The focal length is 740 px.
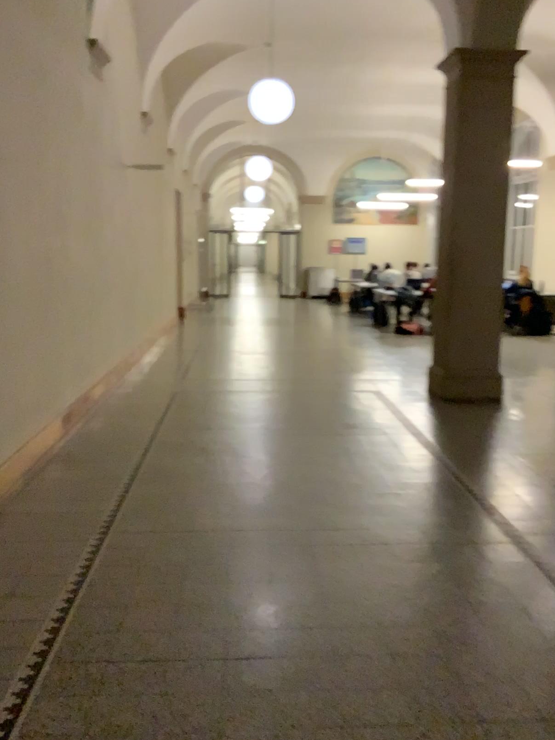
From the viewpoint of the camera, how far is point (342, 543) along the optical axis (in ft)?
11.9

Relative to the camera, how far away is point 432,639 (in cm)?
272

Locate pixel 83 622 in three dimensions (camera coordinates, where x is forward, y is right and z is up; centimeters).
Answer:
(286, -74, -96)

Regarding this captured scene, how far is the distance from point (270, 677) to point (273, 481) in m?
2.05

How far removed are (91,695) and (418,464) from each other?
2934 mm

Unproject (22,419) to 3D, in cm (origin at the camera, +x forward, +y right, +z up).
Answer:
(470, -161, -31)

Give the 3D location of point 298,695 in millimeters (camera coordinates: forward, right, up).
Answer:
(2405, 67, -1047)

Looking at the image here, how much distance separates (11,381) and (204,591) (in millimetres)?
2123

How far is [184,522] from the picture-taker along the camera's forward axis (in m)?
3.86

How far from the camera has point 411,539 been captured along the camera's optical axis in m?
3.65

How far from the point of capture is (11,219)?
14.9 feet

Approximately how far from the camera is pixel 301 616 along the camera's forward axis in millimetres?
2913

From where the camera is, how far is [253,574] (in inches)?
129

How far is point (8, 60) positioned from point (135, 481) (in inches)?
103

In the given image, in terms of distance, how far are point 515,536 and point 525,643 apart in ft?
3.41

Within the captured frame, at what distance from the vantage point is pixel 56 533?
3726 mm

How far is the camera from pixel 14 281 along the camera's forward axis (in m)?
4.60
